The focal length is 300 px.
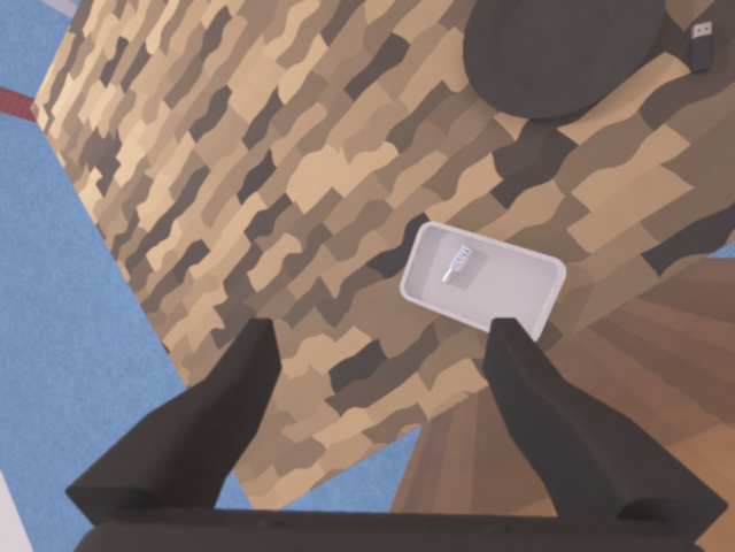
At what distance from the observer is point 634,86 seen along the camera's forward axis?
31.4 cm

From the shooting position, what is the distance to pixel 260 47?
479 millimetres

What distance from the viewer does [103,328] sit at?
80.73 inches

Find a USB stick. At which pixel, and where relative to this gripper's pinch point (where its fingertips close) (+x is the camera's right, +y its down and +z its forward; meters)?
[701, 48], offset (0.310, -0.237, 0.183)

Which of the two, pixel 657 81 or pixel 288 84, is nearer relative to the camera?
pixel 657 81

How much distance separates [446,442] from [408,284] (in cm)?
71.9

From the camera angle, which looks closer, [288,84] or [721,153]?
[721,153]

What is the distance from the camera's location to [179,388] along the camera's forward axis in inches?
71.26

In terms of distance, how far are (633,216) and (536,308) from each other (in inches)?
5.27

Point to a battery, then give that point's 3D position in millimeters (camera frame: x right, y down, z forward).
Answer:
[457, 265], at (110, -13, 371)

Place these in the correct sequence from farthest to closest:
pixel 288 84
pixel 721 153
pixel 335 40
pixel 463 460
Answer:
pixel 463 460, pixel 288 84, pixel 335 40, pixel 721 153

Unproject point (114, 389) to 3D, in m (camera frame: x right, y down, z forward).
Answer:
(-1.699, 0.759, 2.045)

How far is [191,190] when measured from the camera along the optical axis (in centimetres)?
54.9

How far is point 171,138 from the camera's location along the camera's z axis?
560mm

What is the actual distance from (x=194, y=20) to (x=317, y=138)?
33.4 cm

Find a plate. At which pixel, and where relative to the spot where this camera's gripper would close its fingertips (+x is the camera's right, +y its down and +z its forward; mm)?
(555, 51), offset (201, -269, 230)

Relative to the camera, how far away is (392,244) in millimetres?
417

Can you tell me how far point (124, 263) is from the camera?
0.628 metres

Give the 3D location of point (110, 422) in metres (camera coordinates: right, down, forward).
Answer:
(-1.751, 0.999, 2.079)

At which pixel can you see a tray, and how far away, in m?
(481, 278), 0.375 m

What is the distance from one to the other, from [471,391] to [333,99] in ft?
1.451
